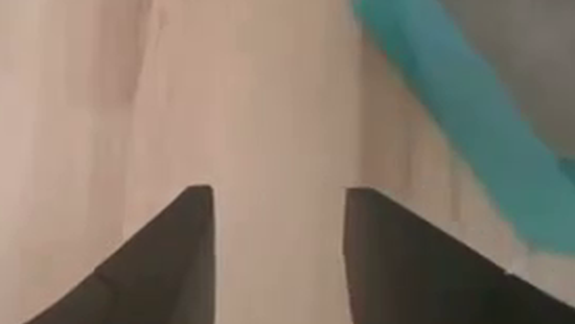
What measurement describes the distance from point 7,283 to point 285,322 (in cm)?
12.3

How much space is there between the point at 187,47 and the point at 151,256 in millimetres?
252

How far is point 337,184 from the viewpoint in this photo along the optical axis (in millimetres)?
330

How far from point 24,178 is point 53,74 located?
0.049 meters

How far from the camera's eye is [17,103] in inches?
11.61

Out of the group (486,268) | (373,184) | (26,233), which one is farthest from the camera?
(373,184)

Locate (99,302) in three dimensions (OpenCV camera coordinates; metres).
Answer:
(-0.019, 0.014, 0.067)

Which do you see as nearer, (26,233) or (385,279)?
(385,279)

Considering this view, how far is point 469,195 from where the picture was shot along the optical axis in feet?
1.142

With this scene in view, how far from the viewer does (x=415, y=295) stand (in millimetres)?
80

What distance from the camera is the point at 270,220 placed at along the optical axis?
31.9 cm

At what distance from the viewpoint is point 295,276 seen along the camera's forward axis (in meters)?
0.318

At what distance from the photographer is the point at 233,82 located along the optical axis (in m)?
0.323

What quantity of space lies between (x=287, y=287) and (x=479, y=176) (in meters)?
0.113

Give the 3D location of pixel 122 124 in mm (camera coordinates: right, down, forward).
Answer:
(-76, -17, 306)

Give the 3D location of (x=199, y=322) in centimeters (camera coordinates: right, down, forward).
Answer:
(-1.1, 1.9, 8.4)

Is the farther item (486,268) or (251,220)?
(251,220)

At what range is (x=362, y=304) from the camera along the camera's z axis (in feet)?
0.324

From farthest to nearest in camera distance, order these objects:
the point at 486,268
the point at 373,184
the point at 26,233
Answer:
the point at 373,184 > the point at 26,233 > the point at 486,268

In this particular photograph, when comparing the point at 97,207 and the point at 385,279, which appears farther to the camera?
the point at 97,207

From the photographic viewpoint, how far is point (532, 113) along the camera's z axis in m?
0.301

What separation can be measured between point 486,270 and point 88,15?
0.888 ft

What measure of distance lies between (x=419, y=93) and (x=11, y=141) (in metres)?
0.198
